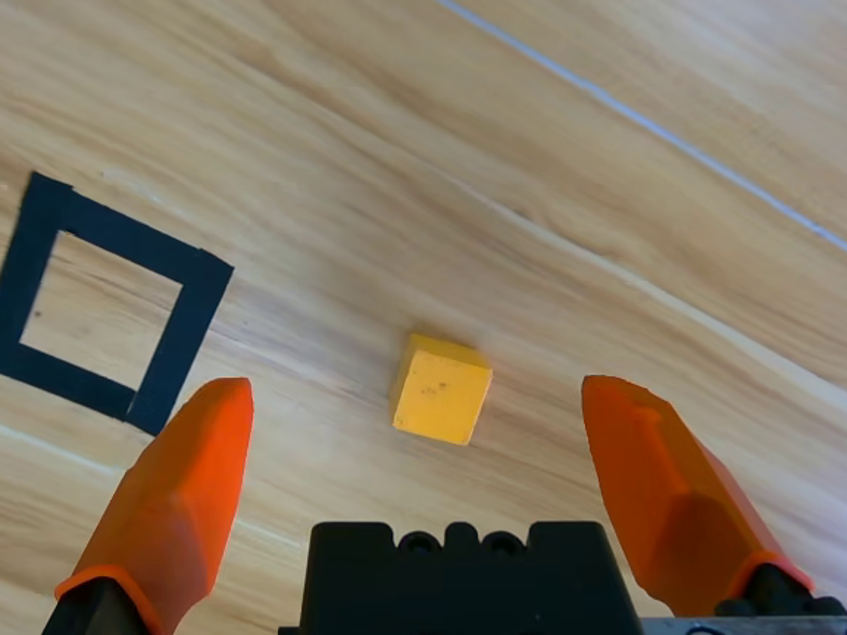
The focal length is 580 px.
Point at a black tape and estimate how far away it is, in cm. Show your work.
Position in the image: (50, 209)
Opposite edges: (1, 266), (199, 345)
Size in the image = sqrt((199 - 1)^2 + (345 - 266)^2) = 213 px
Real size: about 10.1 cm
Depth = focal length * real size / size in the image = 580 * 10.1 / 213 = 27.5 cm
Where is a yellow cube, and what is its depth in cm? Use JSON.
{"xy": [440, 388], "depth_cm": 27.2}
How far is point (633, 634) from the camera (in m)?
0.07
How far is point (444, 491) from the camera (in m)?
0.33
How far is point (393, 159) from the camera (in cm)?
27.9
